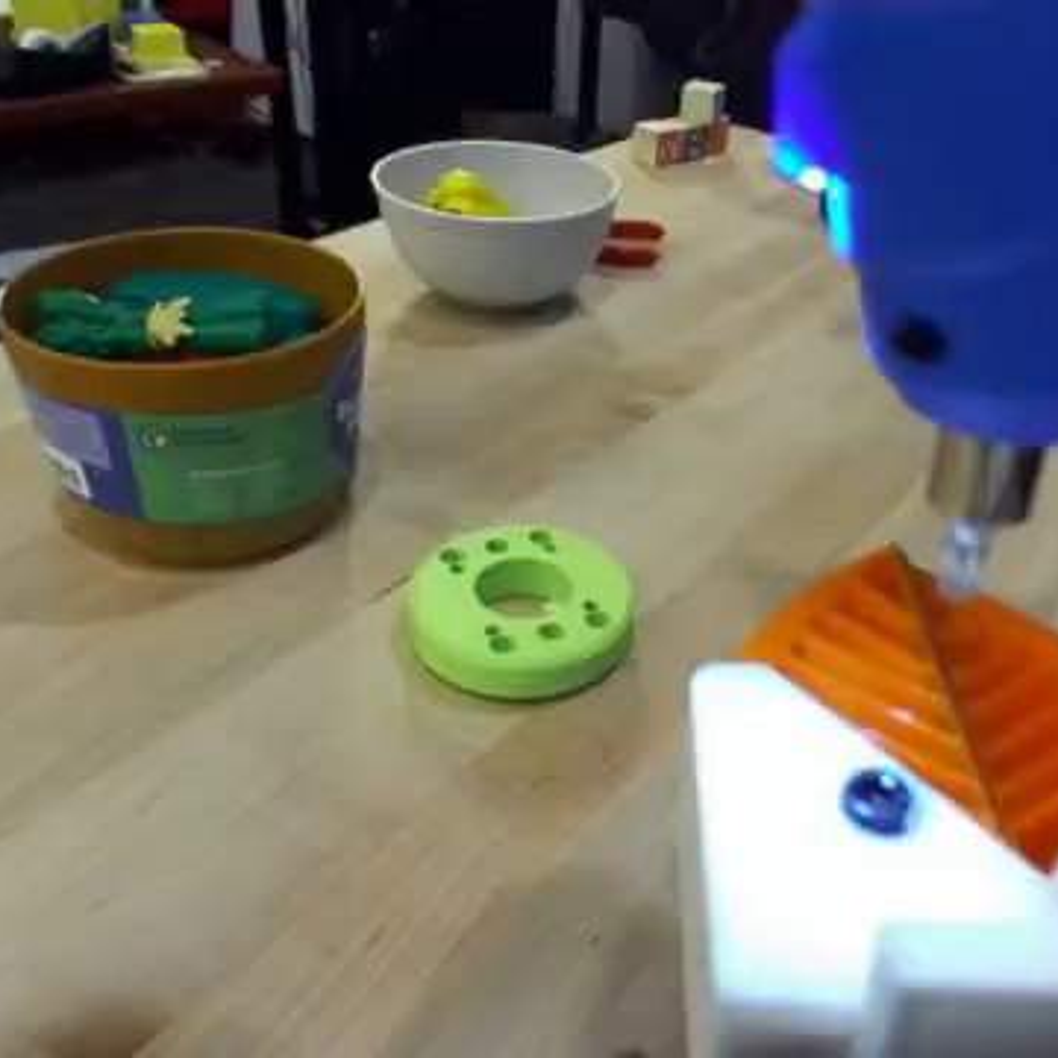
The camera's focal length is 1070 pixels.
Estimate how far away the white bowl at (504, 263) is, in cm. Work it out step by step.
Physical size: about 12.9 cm
Edge pixels: (389, 224), (609, 224)
Size in the image = 609 - 389 = 220 px
Depth = focal length * physical size / size in the image = 1070 * 12.9 / 220 = 62.7 cm
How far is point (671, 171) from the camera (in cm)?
93.3
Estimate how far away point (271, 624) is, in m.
0.420
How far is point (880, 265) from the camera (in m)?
0.106
